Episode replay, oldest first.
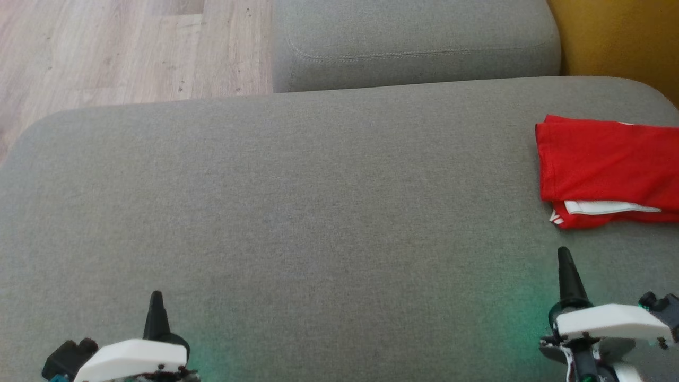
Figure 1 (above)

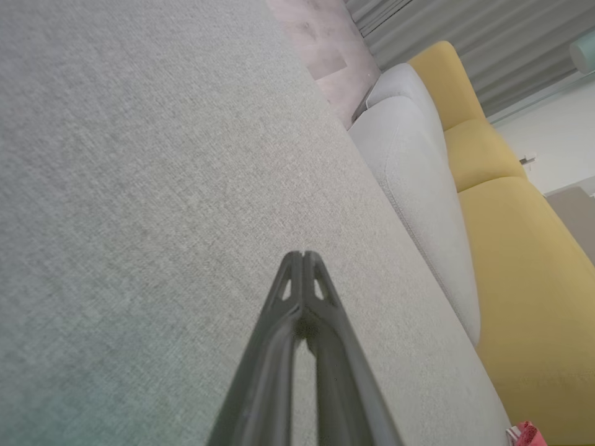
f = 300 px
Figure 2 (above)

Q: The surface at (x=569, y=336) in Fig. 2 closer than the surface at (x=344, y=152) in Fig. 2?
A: No.
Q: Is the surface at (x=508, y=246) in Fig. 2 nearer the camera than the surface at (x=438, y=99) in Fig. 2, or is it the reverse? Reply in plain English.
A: The surface at (x=508, y=246) in Fig. 2 is in front.
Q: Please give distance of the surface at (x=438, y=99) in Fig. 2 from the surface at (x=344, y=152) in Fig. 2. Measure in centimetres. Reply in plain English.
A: They're about 263.7 cm apart.
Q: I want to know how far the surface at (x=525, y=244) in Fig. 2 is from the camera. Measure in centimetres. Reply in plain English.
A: Somewhere near 101.3 cm.
